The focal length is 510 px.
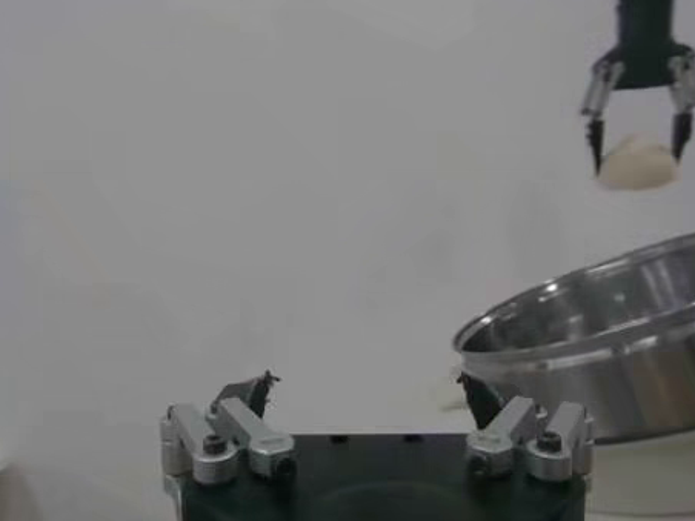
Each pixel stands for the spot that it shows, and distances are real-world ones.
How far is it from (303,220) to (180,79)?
9.86 inches

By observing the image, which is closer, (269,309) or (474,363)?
(474,363)

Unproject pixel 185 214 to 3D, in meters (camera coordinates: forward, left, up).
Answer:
(0.682, 0.220, 0.062)

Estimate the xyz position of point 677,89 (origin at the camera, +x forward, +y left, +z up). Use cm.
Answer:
(48.0, -31.2, 16.1)

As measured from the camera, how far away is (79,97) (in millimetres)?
668

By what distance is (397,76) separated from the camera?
2.302 feet

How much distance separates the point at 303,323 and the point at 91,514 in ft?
1.299

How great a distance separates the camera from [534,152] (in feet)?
2.360

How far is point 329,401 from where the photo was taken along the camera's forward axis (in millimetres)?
707

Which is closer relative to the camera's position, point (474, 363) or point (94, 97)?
point (474, 363)

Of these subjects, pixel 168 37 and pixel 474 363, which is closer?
pixel 474 363

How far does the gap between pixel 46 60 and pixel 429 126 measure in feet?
1.711

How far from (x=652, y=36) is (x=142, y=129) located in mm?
595

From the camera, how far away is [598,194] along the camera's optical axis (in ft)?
2.387

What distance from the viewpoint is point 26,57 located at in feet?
2.173

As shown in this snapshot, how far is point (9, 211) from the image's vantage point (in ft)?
2.193

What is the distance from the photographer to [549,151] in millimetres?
721

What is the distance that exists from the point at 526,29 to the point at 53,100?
0.656 metres

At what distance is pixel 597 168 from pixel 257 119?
16.69 inches

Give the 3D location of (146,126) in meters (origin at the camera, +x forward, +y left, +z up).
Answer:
(0.675, 0.269, 0.179)

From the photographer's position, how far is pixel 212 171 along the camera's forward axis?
0.683 m
